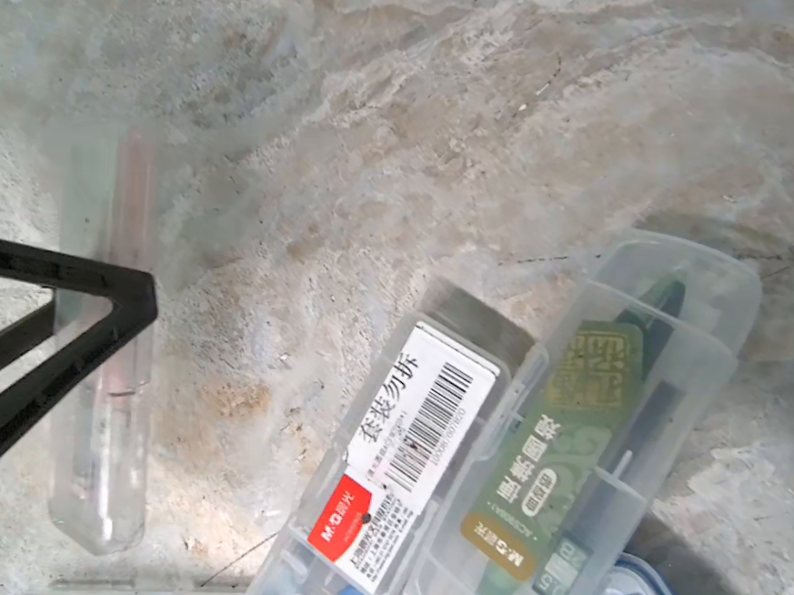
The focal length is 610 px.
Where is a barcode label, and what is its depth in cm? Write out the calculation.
Pixel: (417, 421)
Opposite edges: (335, 563), (459, 344)
Size in the image = sqrt((459 - 335)^2 + (563 - 344)^2) = 252 px
Real size: about 7.7 cm
Distance from the camera = focal length * real size / size in the image = 610 * 7.7 / 252 = 18.6 cm
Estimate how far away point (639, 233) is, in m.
0.181
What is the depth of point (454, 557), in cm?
17.7
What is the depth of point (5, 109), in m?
0.329
